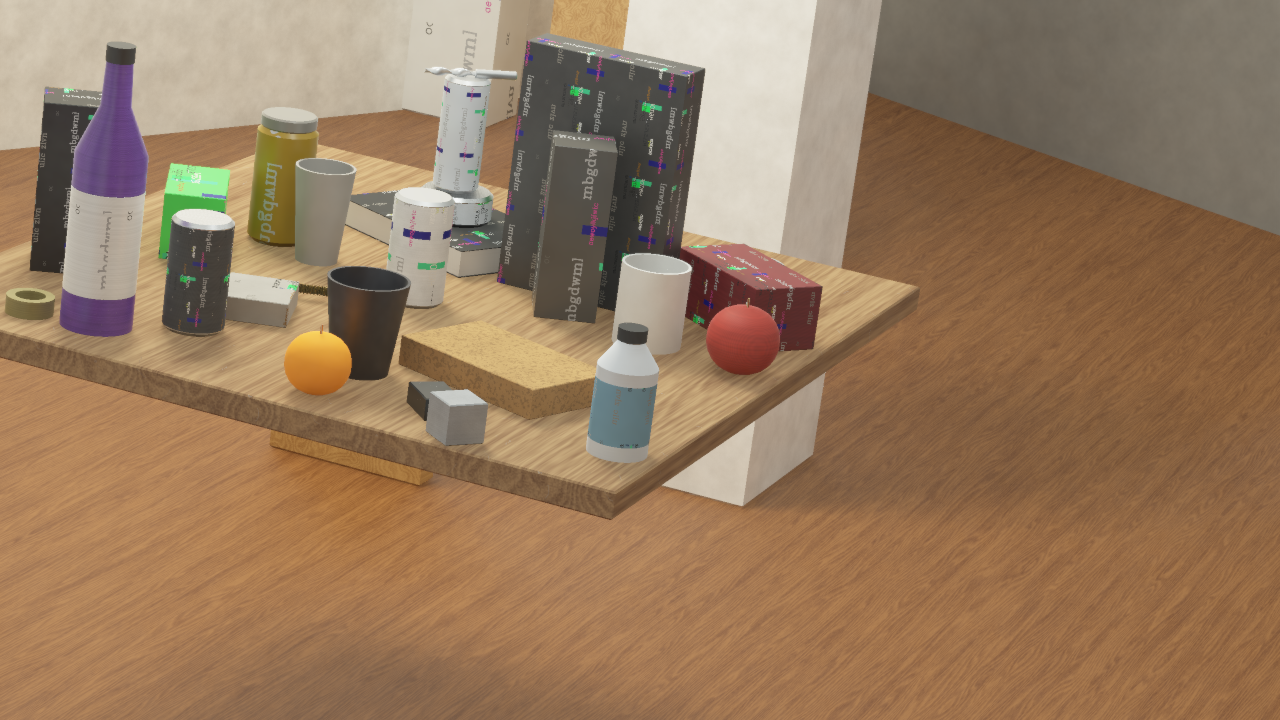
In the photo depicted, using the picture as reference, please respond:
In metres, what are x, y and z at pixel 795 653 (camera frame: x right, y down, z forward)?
(0.204, 0.384, 5.003)

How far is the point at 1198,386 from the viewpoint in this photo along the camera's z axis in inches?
252.06

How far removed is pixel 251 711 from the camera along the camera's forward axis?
180.70 inches

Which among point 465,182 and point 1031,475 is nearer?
point 465,182

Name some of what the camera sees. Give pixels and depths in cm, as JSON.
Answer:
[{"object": "bottle", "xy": [106, 209], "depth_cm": 390.8}]

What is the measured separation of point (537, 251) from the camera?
4296mm

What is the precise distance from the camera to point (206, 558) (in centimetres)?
505.2

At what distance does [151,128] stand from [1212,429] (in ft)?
6.890

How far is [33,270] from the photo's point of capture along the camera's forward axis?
162.84 inches

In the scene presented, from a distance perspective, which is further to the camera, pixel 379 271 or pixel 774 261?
pixel 774 261

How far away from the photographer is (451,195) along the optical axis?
440.0 cm

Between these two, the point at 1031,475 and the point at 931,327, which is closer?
the point at 1031,475

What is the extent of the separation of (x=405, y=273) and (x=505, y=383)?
330mm

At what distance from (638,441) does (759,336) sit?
0.334 metres

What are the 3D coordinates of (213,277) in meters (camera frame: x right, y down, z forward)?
(-0.444, -0.086, 3.973)

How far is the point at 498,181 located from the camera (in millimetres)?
7073

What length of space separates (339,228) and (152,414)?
1.357 meters

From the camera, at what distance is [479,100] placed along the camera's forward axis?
172.38 inches
